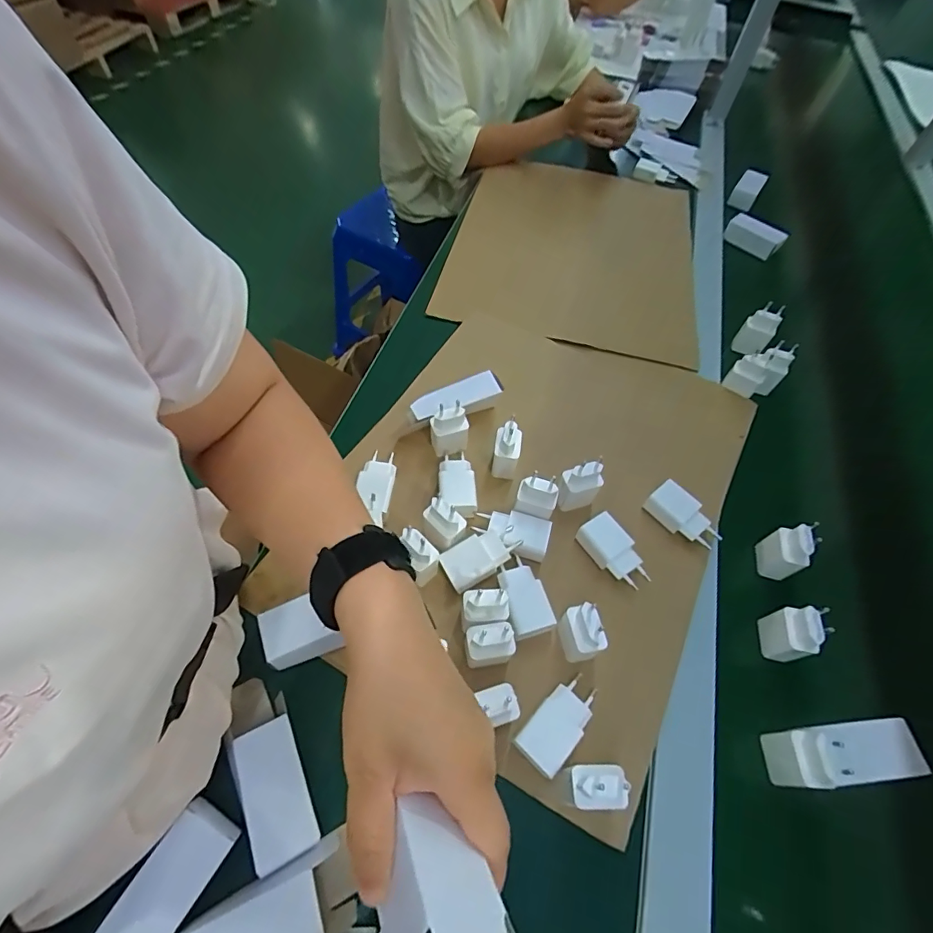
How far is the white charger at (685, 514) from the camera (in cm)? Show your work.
Endpoints: (649, 496), (711, 548)
Physical span ≈ 8.7 cm
Apparent span = √((711 - 649)² + (548 - 496)²) = 81 px
Focal length ≈ 480 px
Distance = focal length · physical span / apparent span = 480 · 8.7 / 81 = 51.6 cm
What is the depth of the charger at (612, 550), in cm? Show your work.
Endpoints: (582, 524), (637, 588)
Physical span ≈ 8.5 cm
Apparent span = √((637 - 582)² + (588 - 524)²) = 84 px
Distance = focal length · physical span / apparent span = 480 · 8.5 / 84 = 48.6 cm
